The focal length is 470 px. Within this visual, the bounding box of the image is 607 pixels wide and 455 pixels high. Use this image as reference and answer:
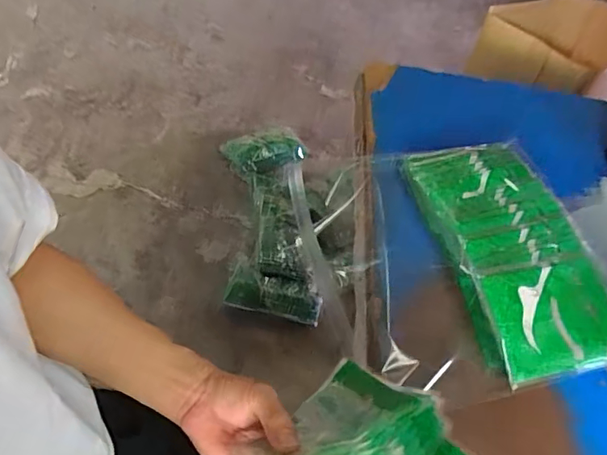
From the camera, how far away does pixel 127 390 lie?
1.394ft

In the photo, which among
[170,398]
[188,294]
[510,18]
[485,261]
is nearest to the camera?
[170,398]

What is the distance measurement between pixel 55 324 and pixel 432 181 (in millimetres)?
423

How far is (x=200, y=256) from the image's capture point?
134.2 cm

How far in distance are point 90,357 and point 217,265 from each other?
2.950ft

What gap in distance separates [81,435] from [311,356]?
818 millimetres

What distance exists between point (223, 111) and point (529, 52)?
1046 millimetres

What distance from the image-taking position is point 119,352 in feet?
1.399

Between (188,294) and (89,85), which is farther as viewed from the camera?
(89,85)

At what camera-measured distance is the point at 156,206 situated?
1.451 meters

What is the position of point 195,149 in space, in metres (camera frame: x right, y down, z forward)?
(-0.366, -0.263, 1.578)

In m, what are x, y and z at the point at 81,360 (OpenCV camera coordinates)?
(-0.205, 0.122, 0.424)

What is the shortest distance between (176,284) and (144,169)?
45.4cm

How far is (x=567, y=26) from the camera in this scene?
1.134 m

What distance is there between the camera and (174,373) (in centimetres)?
42.8

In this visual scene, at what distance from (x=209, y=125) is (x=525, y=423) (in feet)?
4.950

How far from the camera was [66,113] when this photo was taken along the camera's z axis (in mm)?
1690

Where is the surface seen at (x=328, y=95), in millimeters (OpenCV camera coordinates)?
(95, -510, 1836)

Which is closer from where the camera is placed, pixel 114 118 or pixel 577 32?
pixel 577 32

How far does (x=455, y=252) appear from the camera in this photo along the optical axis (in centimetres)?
52.1

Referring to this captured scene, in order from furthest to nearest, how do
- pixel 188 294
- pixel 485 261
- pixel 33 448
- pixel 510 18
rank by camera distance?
pixel 188 294, pixel 510 18, pixel 485 261, pixel 33 448

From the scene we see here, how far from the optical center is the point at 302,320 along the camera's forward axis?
1202 millimetres

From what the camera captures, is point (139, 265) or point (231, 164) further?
point (231, 164)
